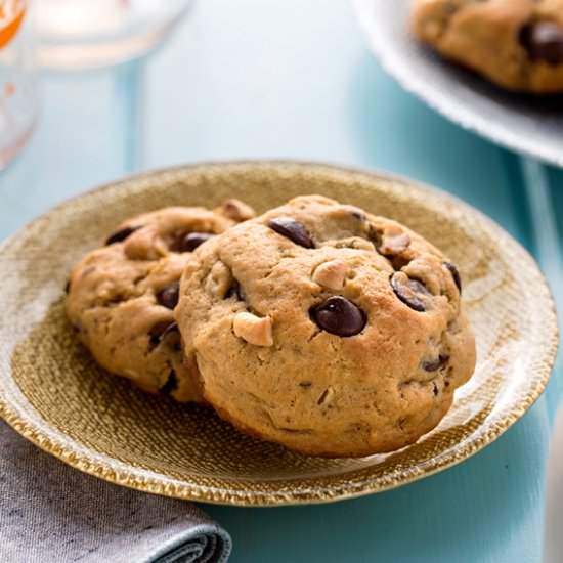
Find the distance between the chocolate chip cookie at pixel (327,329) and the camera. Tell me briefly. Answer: Somewhere near 0.364 m.
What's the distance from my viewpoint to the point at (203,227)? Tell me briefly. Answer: Roughly 0.418 m from the viewpoint.
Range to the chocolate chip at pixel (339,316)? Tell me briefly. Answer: It's about 0.364 m away.
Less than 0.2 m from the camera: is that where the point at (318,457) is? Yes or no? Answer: No.
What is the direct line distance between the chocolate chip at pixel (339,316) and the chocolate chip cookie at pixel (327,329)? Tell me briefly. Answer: It's about 0.004 m.
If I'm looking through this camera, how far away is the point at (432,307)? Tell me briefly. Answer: Roughly 0.380 m.
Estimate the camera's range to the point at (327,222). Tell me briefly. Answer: 0.394 m.
